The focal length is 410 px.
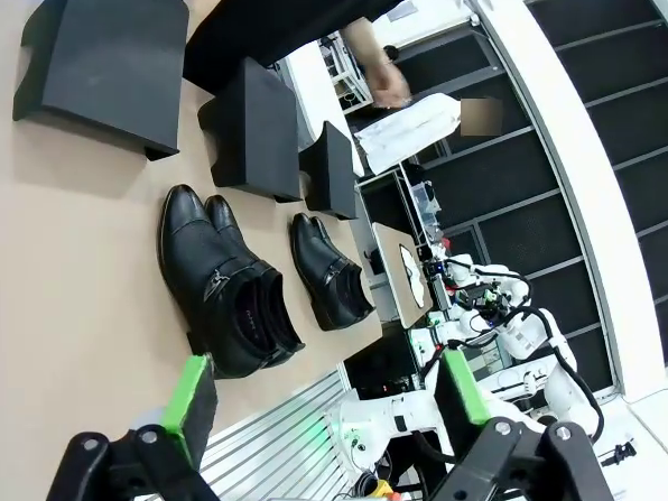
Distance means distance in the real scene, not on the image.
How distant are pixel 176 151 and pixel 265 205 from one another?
1.106 ft

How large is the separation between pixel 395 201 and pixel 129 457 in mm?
4475

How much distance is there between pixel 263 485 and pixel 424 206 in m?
3.96

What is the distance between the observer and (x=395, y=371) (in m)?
2.08

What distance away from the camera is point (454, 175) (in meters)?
4.50

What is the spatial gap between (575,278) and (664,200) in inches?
53.89

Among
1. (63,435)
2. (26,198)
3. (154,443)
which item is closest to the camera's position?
(154,443)

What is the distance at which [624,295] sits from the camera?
3.46m

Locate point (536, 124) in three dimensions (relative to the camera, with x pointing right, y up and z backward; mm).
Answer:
(2241, 1386, -3975)

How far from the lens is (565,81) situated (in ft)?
11.67

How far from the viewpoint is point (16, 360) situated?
0.27 m

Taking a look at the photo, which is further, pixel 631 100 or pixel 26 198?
pixel 631 100

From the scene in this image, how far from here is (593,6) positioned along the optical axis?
10.686 feet

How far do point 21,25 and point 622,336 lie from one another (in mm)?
4765

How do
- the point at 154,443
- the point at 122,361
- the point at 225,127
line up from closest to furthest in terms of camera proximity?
the point at 154,443 < the point at 122,361 < the point at 225,127

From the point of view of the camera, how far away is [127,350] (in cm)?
39.7

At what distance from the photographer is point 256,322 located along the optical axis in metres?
0.51

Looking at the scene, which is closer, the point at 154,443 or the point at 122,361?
the point at 154,443

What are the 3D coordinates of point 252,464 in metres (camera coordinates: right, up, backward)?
(-0.157, -0.416, -0.704)

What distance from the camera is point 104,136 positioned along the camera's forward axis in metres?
0.46

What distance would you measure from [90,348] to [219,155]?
425 millimetres

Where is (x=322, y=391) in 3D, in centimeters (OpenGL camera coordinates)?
(-3.1, -38.3, -105.8)

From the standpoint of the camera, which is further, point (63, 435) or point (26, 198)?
point (26, 198)
